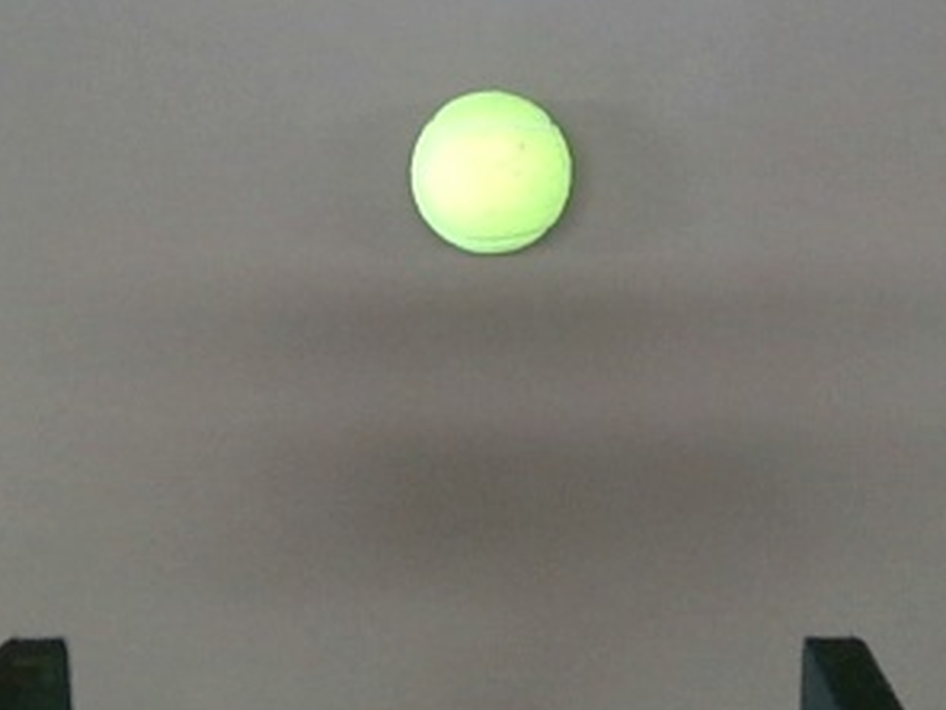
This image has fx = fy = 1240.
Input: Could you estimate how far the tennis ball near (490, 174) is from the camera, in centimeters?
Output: Approx. 48.2 centimeters.
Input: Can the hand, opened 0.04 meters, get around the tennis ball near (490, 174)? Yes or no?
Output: No.
